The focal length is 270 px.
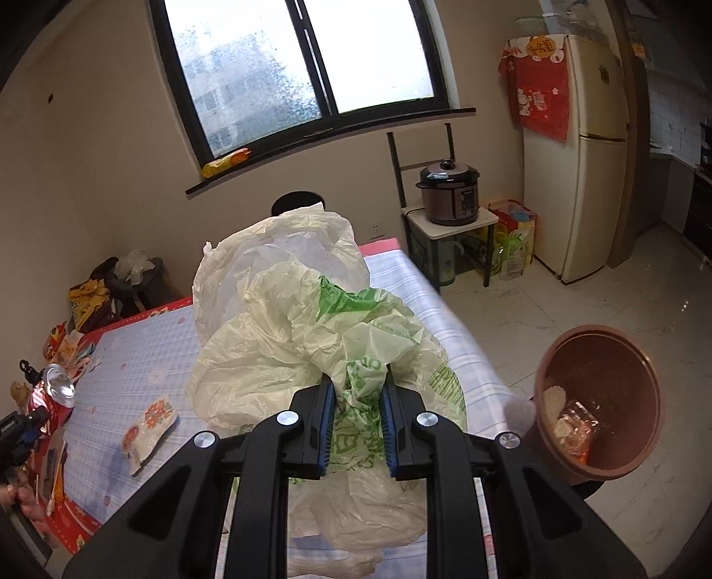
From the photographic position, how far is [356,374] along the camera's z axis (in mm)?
96

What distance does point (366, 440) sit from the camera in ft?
0.323

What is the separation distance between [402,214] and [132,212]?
5.094ft

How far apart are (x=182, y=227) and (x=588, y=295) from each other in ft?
7.530

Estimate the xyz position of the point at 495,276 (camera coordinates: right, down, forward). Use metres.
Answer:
(0.834, -0.118, 1.469)

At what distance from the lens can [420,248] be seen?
145.5 cm

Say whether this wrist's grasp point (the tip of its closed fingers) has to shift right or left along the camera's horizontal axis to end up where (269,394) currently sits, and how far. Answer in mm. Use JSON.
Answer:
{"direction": "left", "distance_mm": 38}

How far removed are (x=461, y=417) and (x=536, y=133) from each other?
159.7 cm

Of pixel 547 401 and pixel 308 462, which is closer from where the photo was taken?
pixel 308 462

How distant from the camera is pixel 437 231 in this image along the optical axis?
1168 mm

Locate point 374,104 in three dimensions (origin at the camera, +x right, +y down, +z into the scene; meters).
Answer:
(0.106, -1.033, 1.216)

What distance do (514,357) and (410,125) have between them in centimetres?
123.3

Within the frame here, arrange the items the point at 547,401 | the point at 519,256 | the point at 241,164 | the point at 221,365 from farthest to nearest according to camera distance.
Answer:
the point at 519,256 > the point at 241,164 > the point at 547,401 > the point at 221,365

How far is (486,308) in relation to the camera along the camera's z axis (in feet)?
4.316

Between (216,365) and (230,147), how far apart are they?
1445 millimetres

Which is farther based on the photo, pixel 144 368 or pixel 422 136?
pixel 422 136

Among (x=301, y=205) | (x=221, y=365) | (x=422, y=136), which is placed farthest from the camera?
(x=422, y=136)

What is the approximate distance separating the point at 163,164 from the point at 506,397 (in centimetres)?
158.0

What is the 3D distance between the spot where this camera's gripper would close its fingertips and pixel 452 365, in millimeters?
218

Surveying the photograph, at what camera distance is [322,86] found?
3.562 feet

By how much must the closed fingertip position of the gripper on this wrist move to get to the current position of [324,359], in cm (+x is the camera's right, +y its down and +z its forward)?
(-1.3, -1.3, -2.7)

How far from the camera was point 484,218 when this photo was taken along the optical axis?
1.181 meters

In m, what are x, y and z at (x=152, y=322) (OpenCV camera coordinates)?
(-0.582, 0.076, 0.631)

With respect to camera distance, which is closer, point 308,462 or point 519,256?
point 308,462

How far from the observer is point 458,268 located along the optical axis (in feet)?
5.133

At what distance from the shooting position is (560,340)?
341 millimetres

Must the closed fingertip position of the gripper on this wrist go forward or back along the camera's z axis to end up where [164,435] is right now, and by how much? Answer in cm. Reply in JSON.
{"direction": "forward", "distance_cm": 21.3}
